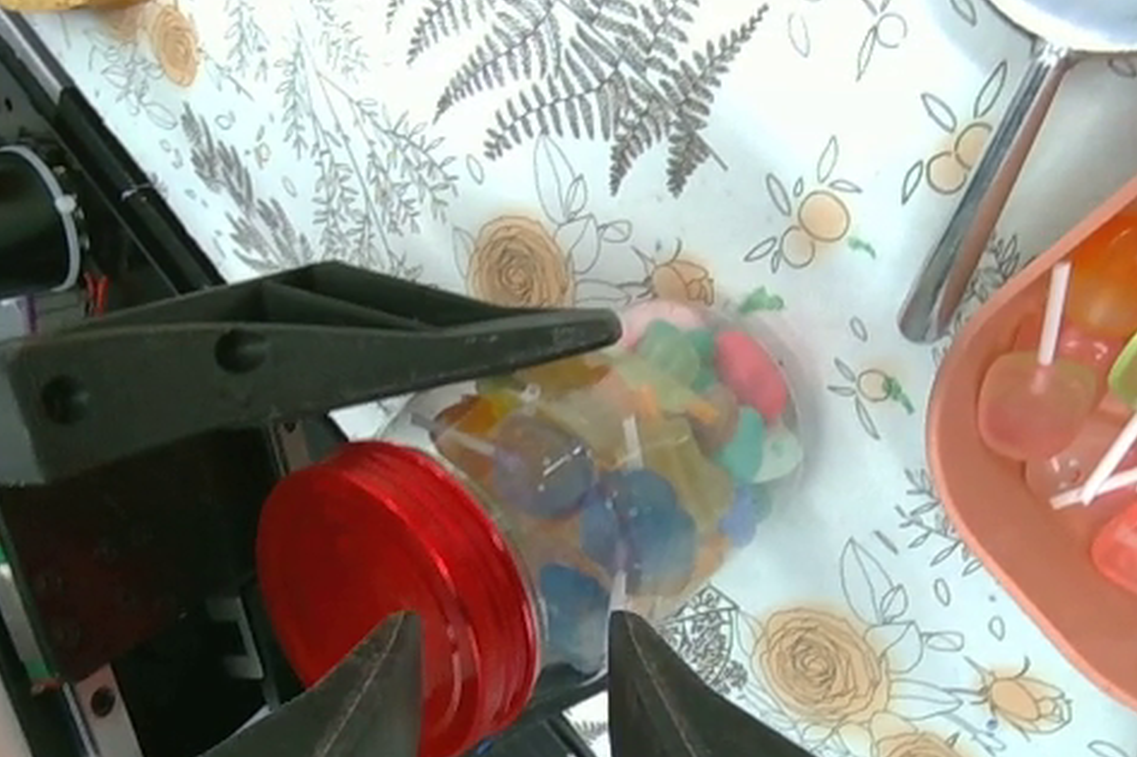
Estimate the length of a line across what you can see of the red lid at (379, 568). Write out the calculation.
True span ≈ 5.8 cm
Endpoints: (321, 463), (476, 742)
Apparent span = √((476 − 321)² + (742 − 463)²) = 319 px
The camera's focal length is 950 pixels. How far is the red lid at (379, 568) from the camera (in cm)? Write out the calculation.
Depth = focal length × true span ÷ apparent span = 950 × 5.8 ÷ 319 = 17.3 cm
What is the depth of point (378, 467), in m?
0.17
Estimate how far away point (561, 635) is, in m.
0.18
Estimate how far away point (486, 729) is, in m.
0.17
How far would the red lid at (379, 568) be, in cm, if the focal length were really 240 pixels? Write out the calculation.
Depth = focal length × true span ÷ apparent span = 240 × 5.8 ÷ 319 = 4.4 cm
